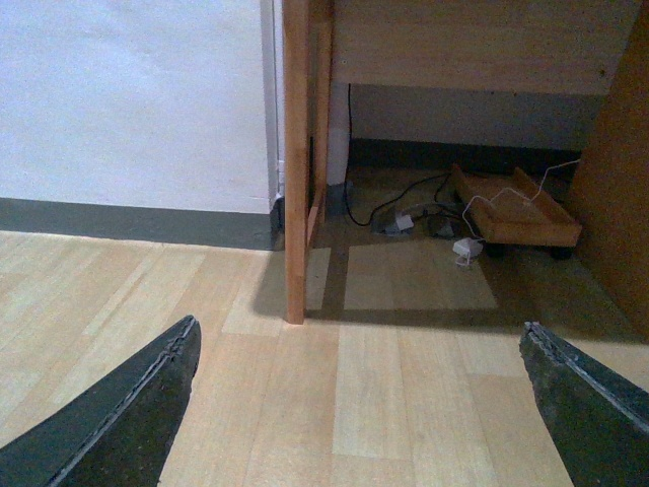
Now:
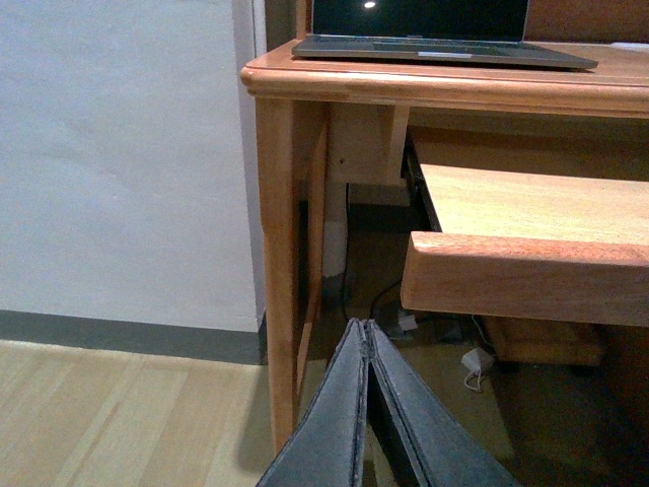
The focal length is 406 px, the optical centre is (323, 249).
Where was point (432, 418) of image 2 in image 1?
on the gripper
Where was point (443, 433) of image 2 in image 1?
on the gripper
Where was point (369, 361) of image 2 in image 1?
on the gripper
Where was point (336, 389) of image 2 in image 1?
on the gripper
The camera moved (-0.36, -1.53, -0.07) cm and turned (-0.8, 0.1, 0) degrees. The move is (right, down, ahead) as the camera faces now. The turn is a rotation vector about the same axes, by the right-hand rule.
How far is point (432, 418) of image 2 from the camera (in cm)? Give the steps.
In image 1: it moves with the camera, so can't triangulate
Depth ≈ 6.8 cm
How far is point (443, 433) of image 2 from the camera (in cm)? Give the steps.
In image 1: it moves with the camera, so can't triangulate
Depth ≈ 6.5 cm
